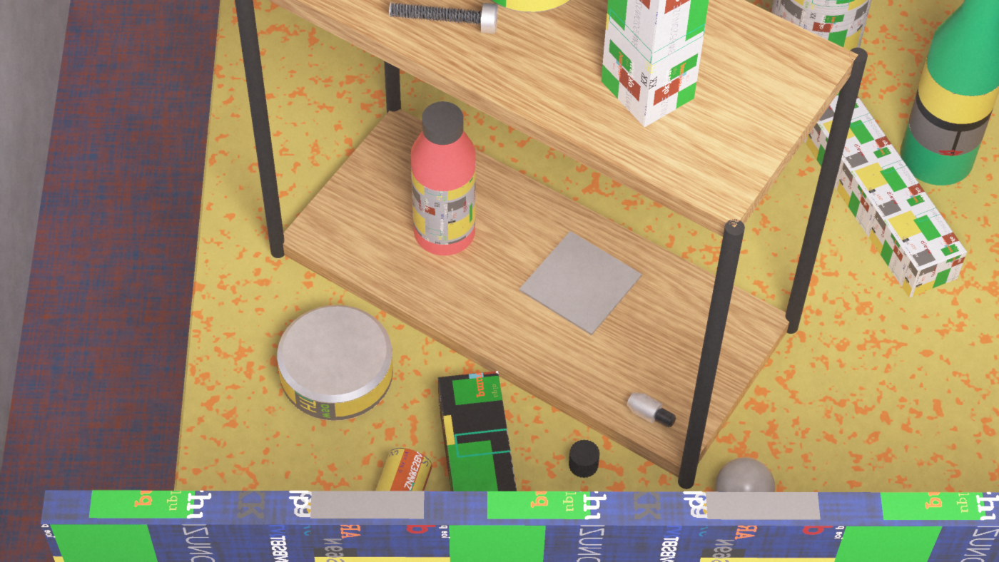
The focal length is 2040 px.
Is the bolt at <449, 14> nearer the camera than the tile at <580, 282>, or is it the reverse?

The bolt.

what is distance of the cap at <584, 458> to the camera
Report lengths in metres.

Roughly 1.48 metres.

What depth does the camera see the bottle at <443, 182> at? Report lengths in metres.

Roughly 1.50 metres.

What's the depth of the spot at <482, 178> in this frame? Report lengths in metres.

Roughly 1.62 metres.

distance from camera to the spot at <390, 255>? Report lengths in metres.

Roughly 1.58 metres.

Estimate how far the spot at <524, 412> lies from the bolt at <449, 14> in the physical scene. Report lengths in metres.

Roughly 0.35 metres.

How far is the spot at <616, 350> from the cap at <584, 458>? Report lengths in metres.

Roughly 0.10 metres.

